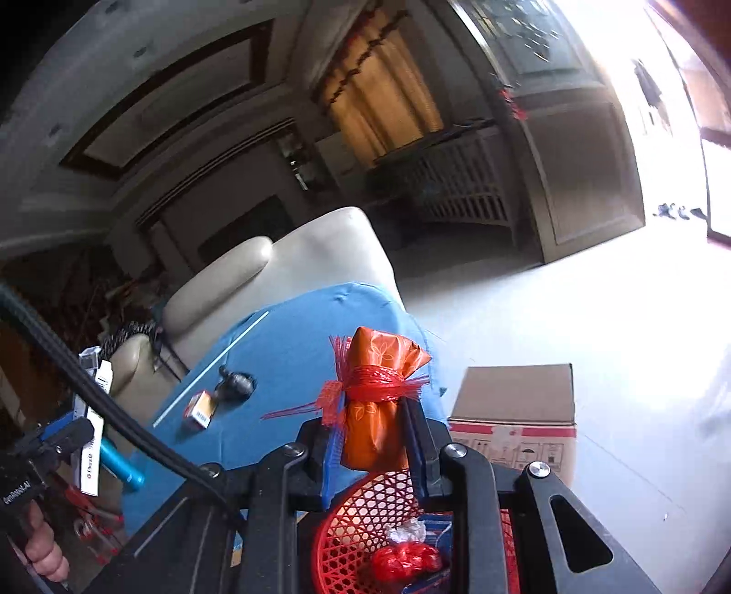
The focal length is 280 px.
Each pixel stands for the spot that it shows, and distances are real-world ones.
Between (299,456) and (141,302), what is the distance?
12.446 ft

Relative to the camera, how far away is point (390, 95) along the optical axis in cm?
241.5

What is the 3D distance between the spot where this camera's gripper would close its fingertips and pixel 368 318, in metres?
0.429

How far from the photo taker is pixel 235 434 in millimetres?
433

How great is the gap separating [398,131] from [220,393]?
11.258ft

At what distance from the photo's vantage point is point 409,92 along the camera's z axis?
7.182ft

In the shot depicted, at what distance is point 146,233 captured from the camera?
3637 millimetres

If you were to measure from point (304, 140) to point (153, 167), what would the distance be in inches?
103.75

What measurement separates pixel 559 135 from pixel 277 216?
4.364 meters

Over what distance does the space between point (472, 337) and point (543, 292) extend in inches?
18.45

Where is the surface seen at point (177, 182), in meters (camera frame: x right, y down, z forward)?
(-3.310, -2.403, 3.519)

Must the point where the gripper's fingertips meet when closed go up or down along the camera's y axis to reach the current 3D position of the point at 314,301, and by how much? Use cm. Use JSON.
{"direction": "up", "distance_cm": 9.6}

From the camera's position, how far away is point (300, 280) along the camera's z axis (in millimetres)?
981

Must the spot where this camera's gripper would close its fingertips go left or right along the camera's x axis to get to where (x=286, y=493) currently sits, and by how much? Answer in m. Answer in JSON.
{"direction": "left", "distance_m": 0.023}

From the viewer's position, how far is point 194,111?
2.601 meters

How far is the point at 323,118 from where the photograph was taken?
3.967m

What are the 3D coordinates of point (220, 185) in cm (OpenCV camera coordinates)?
(-257.3, -236.1, 392.5)

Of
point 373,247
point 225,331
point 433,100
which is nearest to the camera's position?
point 225,331

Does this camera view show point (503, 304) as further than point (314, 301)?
Yes

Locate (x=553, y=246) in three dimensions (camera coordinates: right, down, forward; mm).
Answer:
(1064, -442, 1333)

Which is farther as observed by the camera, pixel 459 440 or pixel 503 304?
pixel 503 304

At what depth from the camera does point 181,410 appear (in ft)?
2.068

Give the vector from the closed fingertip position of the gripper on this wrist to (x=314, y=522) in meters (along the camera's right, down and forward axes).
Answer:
(-0.066, 0.196, 0.131)

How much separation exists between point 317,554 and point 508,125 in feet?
5.422

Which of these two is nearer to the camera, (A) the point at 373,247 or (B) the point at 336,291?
(B) the point at 336,291

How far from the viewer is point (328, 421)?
3.69 inches

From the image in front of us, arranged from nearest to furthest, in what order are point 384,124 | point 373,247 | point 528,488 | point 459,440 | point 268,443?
1. point 528,488
2. point 268,443
3. point 459,440
4. point 373,247
5. point 384,124
